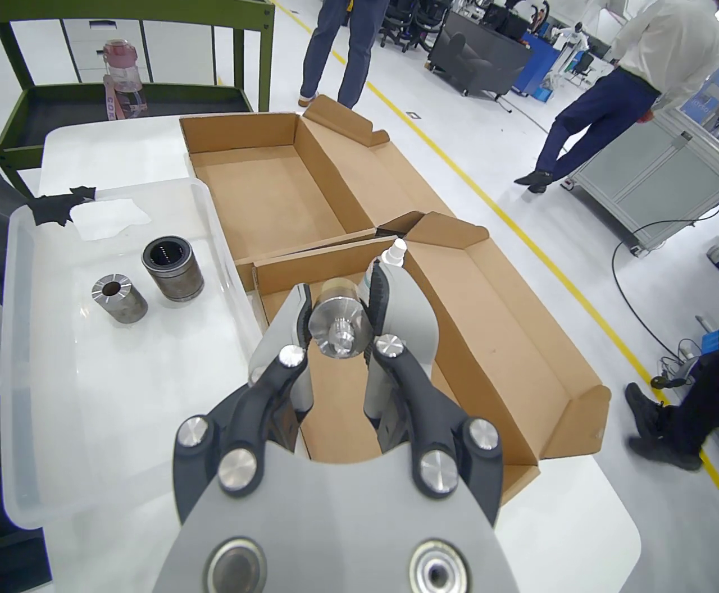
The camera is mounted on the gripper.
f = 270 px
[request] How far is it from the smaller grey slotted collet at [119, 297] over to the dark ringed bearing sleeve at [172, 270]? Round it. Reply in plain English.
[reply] distance from the smaller grey slotted collet at [119, 297] to the dark ringed bearing sleeve at [172, 270] is roughly 6 centimetres
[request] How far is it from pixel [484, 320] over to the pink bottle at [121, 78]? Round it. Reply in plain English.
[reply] distance from pixel [484, 320] to the pink bottle at [121, 78] is roughly 104 centimetres
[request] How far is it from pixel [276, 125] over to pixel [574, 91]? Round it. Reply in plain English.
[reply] distance from pixel [276, 125] to pixel [574, 91] is roughly 640 centimetres
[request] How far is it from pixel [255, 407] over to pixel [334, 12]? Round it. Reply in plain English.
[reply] distance from pixel [255, 407] to pixel [334, 12] is roughly 217 centimetres
